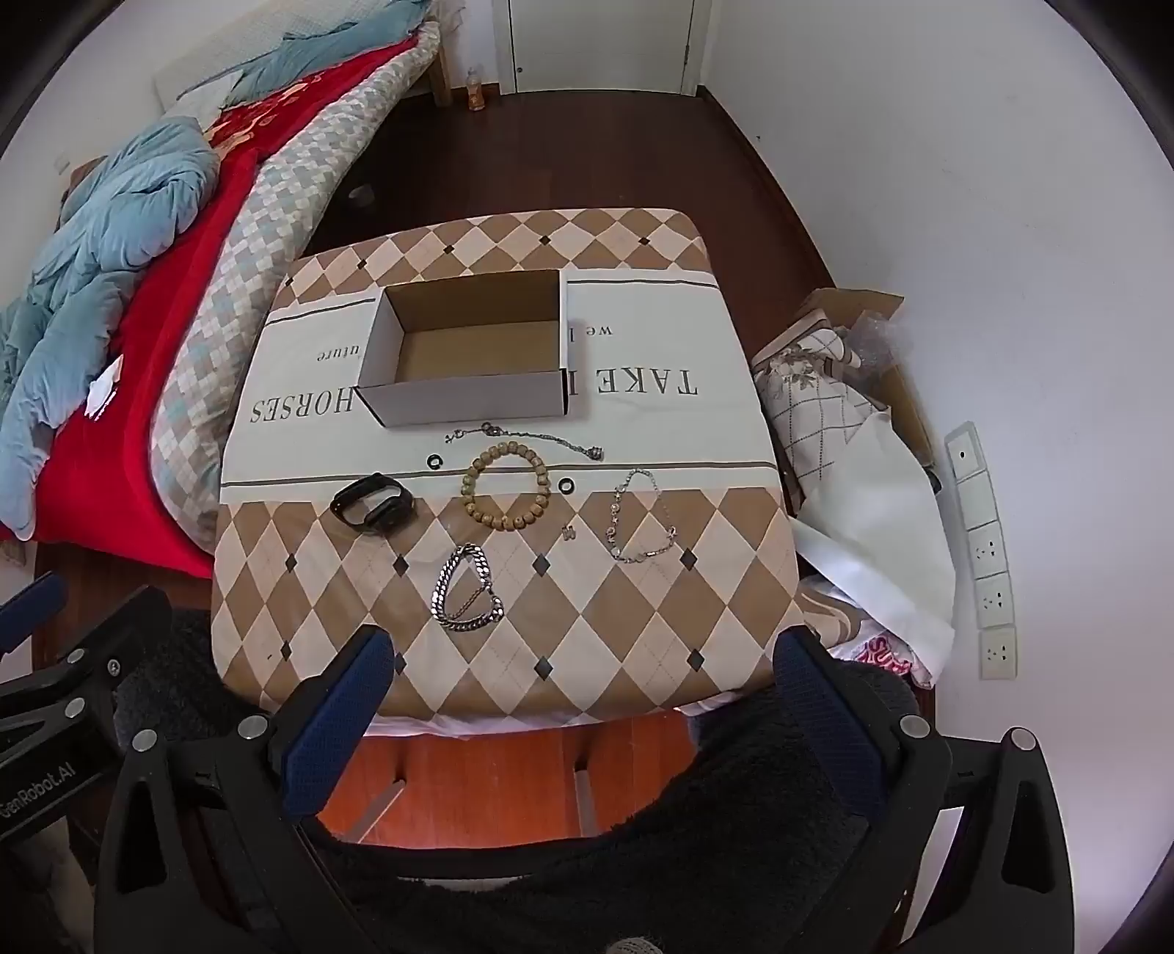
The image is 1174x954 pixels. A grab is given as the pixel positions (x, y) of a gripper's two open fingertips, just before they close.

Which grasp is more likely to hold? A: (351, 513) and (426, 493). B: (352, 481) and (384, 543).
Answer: B

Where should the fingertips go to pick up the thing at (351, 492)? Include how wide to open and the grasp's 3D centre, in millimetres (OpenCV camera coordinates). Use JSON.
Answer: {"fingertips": [[361, 474], [387, 542]], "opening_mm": 72, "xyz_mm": [-184, 7, 369]}

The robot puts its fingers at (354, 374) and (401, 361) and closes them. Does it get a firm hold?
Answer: Yes

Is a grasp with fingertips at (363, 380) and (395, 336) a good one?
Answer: No

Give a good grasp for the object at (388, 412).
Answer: [[354, 367], [405, 348]]

